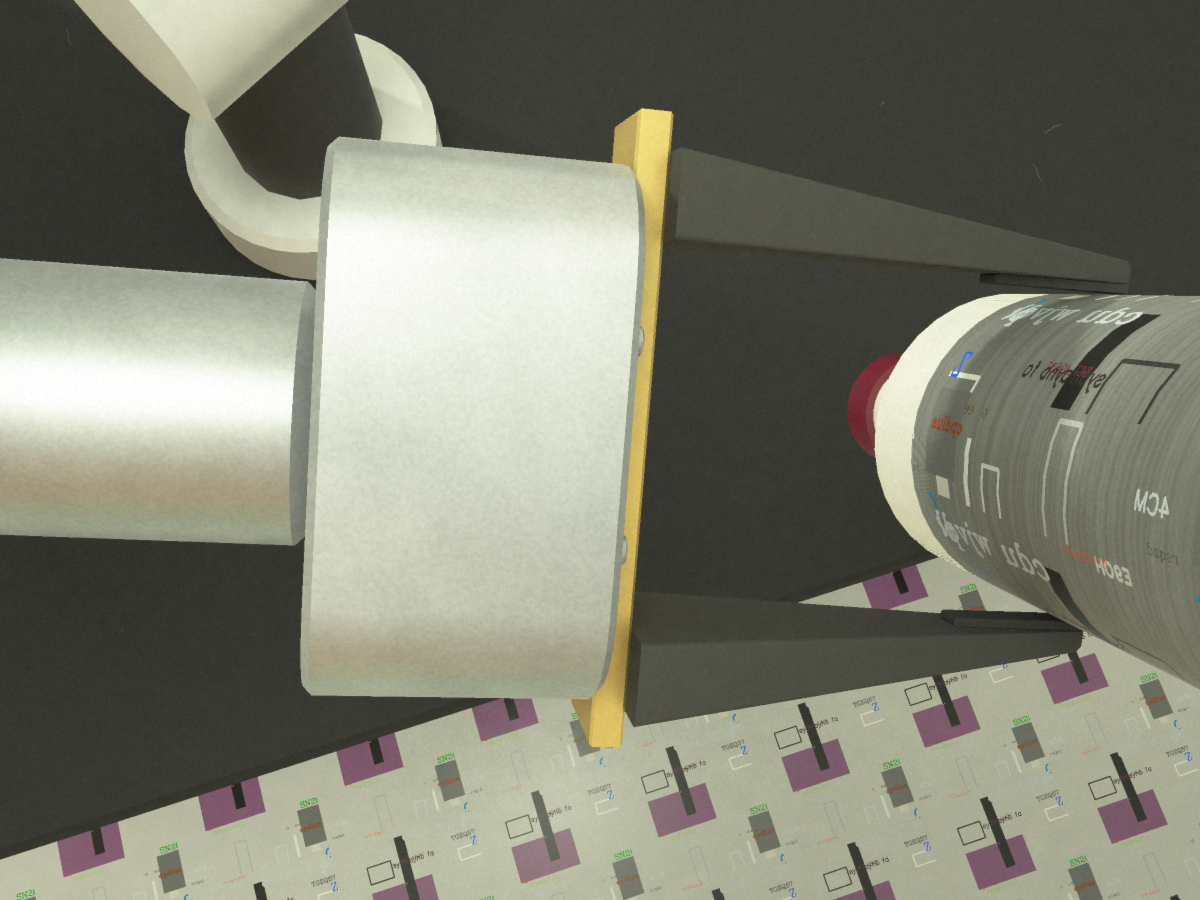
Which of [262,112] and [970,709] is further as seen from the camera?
[970,709]

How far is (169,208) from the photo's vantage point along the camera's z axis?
0.514 metres

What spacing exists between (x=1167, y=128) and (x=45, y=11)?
0.513 m

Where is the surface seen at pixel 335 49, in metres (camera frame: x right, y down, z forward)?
(-0.092, -0.140, 0.410)

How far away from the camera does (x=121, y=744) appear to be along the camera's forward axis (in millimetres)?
454

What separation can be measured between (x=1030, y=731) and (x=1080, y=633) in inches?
46.36

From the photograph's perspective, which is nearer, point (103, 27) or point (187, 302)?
point (187, 302)

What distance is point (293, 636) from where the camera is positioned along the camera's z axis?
1.525 feet

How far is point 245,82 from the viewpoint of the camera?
0.369 metres

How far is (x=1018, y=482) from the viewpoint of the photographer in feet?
0.652

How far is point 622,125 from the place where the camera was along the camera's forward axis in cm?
20.5

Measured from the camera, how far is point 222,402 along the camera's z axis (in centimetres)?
17.6

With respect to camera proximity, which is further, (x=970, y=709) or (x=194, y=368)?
(x=970, y=709)

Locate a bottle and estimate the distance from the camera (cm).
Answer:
[1054,458], 18.9 cm

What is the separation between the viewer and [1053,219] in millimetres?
514

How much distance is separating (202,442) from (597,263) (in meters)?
0.065

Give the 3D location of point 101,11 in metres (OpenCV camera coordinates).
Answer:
(-0.156, -0.137, 0.368)

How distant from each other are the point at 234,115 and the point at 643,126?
275mm
